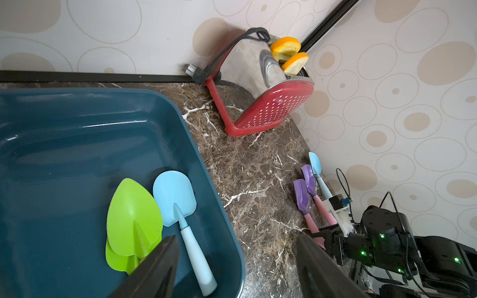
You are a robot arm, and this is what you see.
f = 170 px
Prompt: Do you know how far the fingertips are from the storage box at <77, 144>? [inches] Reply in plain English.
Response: The fingertips are 12.0 inches from the storage box at <77, 144>.

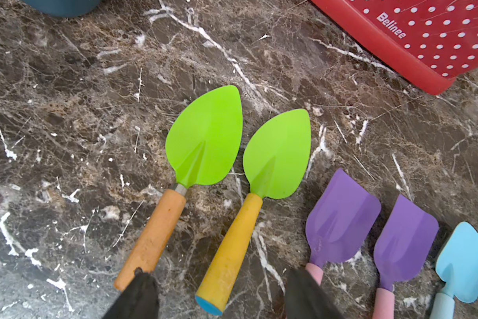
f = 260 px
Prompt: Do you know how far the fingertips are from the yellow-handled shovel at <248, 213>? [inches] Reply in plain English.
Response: The fingertips are 6.4 inches from the yellow-handled shovel at <248, 213>.

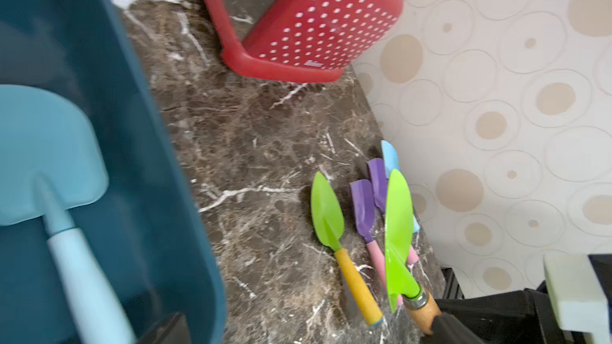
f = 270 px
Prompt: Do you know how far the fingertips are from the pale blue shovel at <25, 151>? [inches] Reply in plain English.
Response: The fingertips are 8.6 inches from the pale blue shovel at <25, 151>.

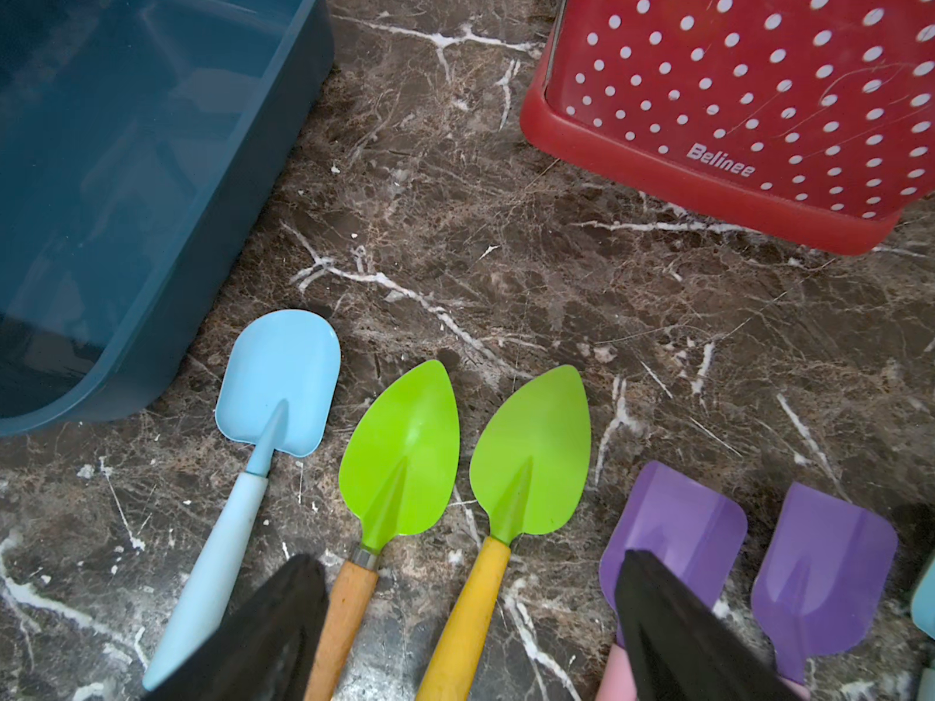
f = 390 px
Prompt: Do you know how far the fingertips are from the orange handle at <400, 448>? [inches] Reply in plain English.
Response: The fingertips are 6.6 inches from the orange handle at <400, 448>.

